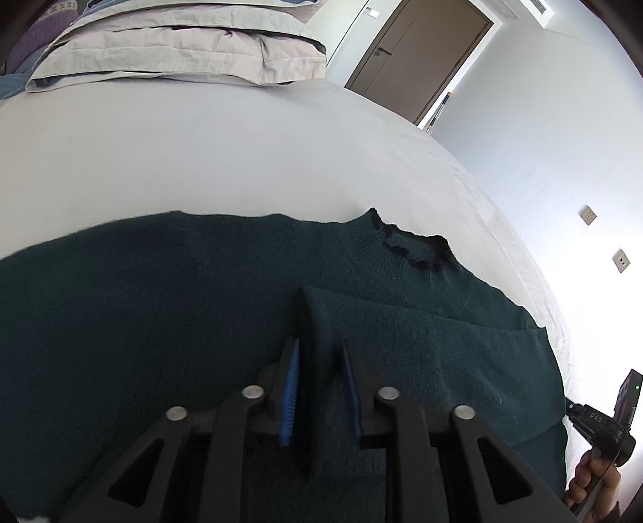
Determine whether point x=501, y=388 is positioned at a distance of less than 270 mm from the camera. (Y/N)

Y

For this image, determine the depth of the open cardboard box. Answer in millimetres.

I don't see the open cardboard box anywhere in the frame.

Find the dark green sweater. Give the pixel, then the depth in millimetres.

x=160, y=306, 98 mm

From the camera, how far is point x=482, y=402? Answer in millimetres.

143 mm

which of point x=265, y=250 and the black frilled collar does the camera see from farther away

the black frilled collar

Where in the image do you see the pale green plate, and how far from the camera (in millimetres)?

I can't answer that: there isn't a pale green plate in the photo.

